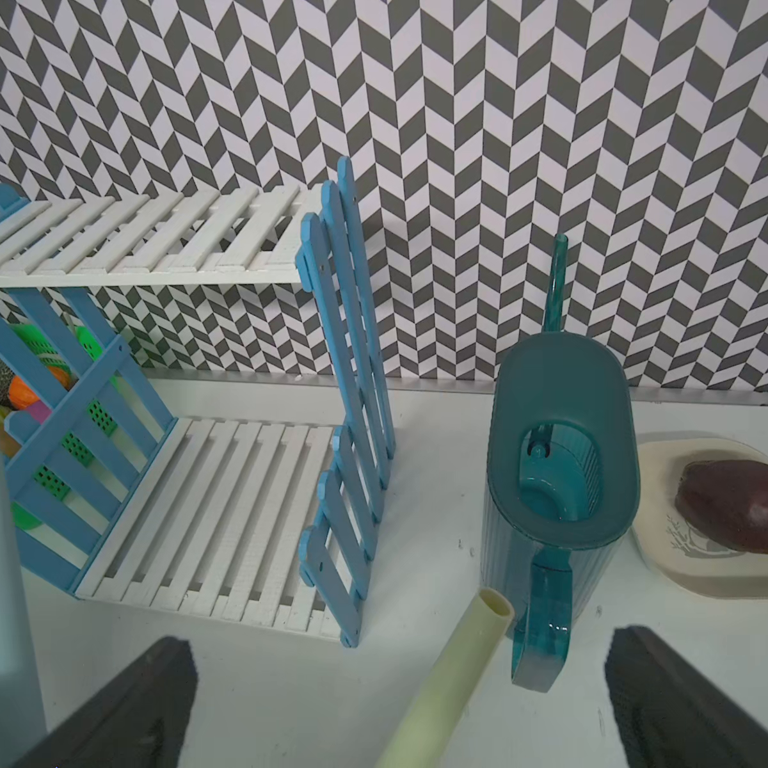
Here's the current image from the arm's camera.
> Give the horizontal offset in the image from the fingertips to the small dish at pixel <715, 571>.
Right: 11.9 inches.
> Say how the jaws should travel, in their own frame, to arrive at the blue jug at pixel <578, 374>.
Right: 5.8 inches, then down: 1.2 inches, then forward: 8.0 inches.
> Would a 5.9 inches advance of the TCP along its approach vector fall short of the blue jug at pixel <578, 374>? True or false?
True.
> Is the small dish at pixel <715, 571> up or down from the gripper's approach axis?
Down.
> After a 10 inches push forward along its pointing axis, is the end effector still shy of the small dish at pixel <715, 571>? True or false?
False.
